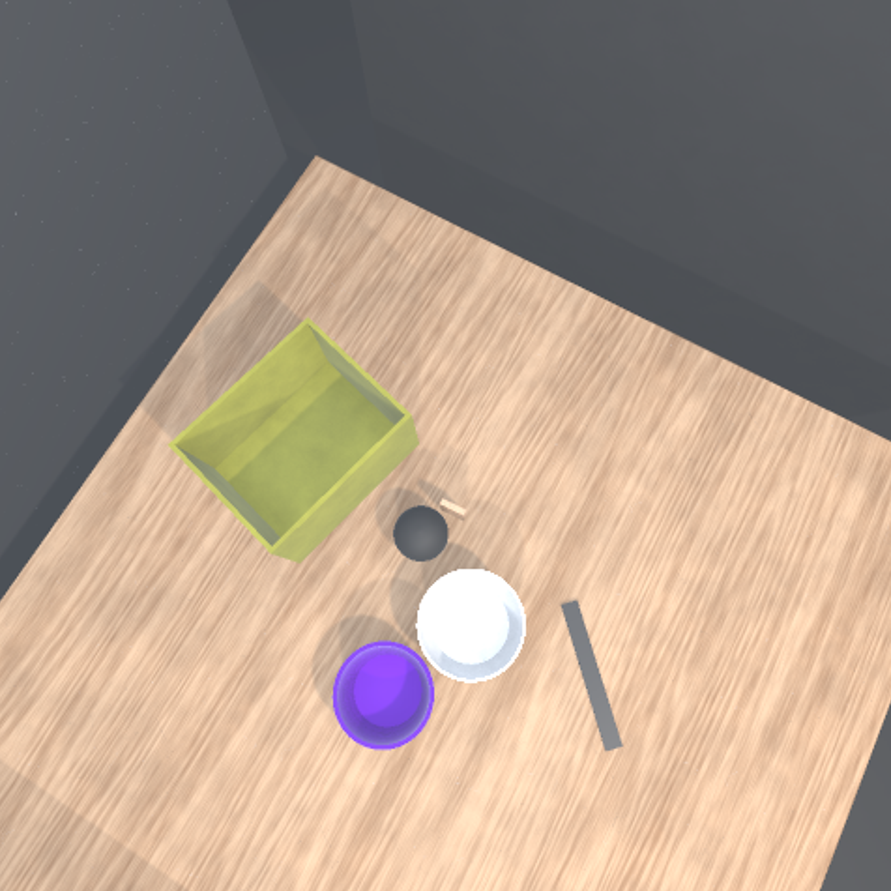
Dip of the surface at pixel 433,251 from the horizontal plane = 0 deg
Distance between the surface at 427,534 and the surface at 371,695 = 203 mm
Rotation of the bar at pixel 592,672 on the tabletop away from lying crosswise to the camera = 75 deg
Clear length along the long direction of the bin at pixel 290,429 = 200 mm
